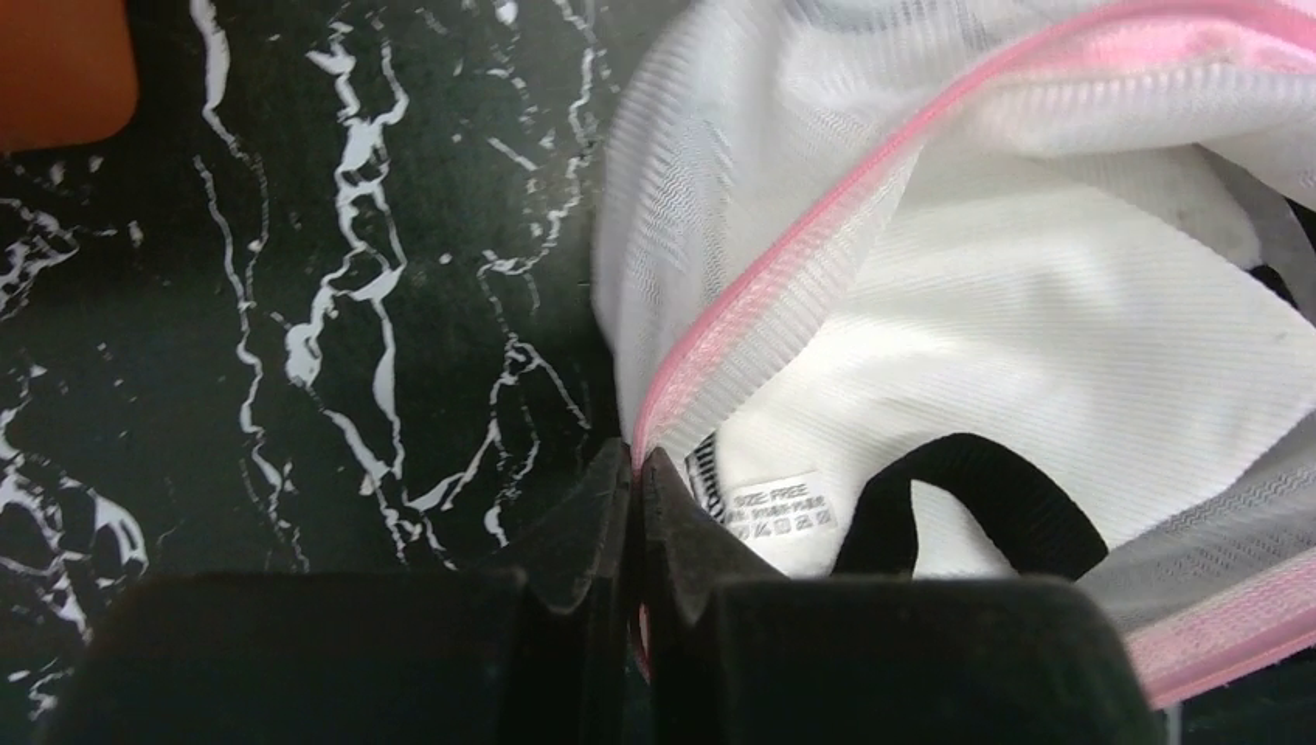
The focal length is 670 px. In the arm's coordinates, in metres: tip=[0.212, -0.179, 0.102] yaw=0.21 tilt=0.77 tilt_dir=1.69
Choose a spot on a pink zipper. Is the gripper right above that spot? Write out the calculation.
Pink zipper: pixel (1153, 42)
Spot straight below the gripper: (615, 400)
Gap right in the image ≈ 0.106 m
Gap up in the image ≈ 0.089 m
Image right, in the arm's axes = (cos(yaw), sin(yaw)) = (cos(0.21), sin(0.21)) = (0.978, 0.208)
Image up, in the arm's axes = (-sin(yaw), cos(yaw)) = (-0.208, 0.978)
Move = gap right * image right + gap up * image up = 0.106 * (0.978, 0.208) + 0.089 * (-0.208, 0.978) = (0.085, 0.109) m
Goal = tip + move = (0.212, -0.179) + (0.085, 0.109) = (0.297, -0.070) m
Distance to move = sqrt(0.085^2 + 0.109^2) = 0.138 m
Lined up (within 0.02 m)? 0.138 >= 0.02, so no
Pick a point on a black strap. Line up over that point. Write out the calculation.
Black strap: pixel (1034, 523)
Spot straight below the gripper: (615, 400)
Gap right in the image ≈ 0.099 m
Gap up in the image ≈ -0.019 m
Image right, in the arm's axes = (cos(yaw), sin(yaw)) = (cos(0.21), sin(0.21)) = (0.978, 0.208)
Image up, in the arm's axes = (-sin(yaw), cos(yaw)) = (-0.208, 0.978)
Move = gap right * image right + gap up * image up = 0.099 * (0.978, 0.208) + (-0.019) * (-0.208, 0.978) = (0.101, 0.002) m
Goal = tip + move = (0.212, -0.179) + (0.101, 0.002) = (0.313, -0.177) m
Distance to move = sqrt(0.101^2 + 0.002^2) = 0.101 m
Already lined up (within 0.02 m)? 0.101 >= 0.02, so no
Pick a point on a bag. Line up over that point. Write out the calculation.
Bag: pixel (966, 363)
Spot straight below the gripper: (615, 400)
Gap right in the image ≈ 0.090 m
Gap up in the image ≈ 0.019 m
Image right, in the arm's axes = (cos(yaw), sin(yaw)) = (cos(0.21), sin(0.21)) = (0.978, 0.208)
Image up, in the arm's axes = (-sin(yaw), cos(yaw)) = (-0.208, 0.978)
Move = gap right * image right + gap up * image up = 0.090 * (0.978, 0.208) + 0.019 * (-0.208, 0.978) = (0.084, 0.037) m
Goal = tip + move = (0.212, -0.179) + (0.084, 0.037) = (0.296, -0.142) m
Distance to move = sqrt(0.084^2 + 0.037^2) = 0.092 m
Already lined up (within 0.02 m)? 0.092 >= 0.02, so no
